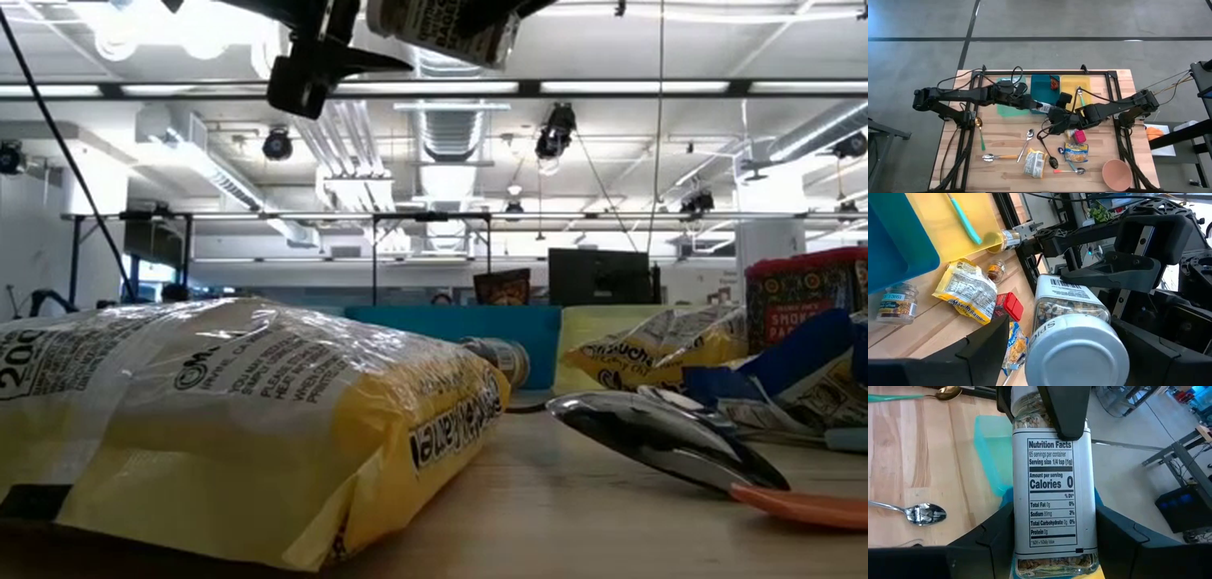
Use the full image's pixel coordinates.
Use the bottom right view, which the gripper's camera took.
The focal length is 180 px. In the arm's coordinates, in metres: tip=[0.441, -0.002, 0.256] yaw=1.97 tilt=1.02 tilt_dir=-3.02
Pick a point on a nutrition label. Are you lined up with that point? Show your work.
Nutrition label: at (1051, 494)
Going straight down, the gripper lands at: (1056, 511)
Gap right in the image ~ -0.014 m
Gap up in the image ~ -0.002 m
Image right, in the arm's axes = (cos(yaw), sin(yaw)) = (cos(1.97), sin(1.97)) = (-0.389, 0.921)
Image up, in the arm's axes = (-sin(yaw), cos(yaw)) = (-0.921, -0.389)
Move = gap right * image right + gap up * image up = -0.014 * (-0.389, 0.921) + (-0.002) * (-0.921, -0.389) = (0.007, -0.012) m
Target = tip + move = (0.441, -0.002) + (0.007, -0.012) = (0.448, -0.014) m
Length of the move = sqrt(0.007**2 + (-0.012)**2) = 0.014 m
Lined up (within 0.02 m)? 0.014 < 0.02, so yes
